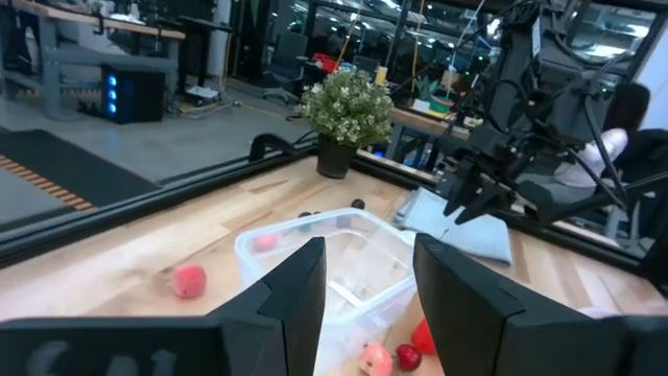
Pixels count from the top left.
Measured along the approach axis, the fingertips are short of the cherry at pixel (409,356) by 13.3 centimetres.
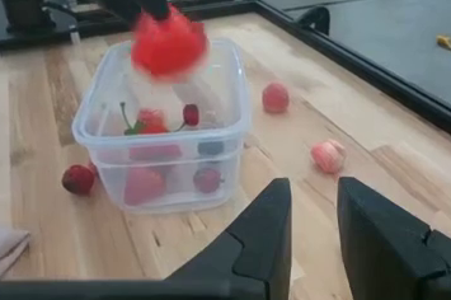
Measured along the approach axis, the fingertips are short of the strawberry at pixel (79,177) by 20.4 centimetres.
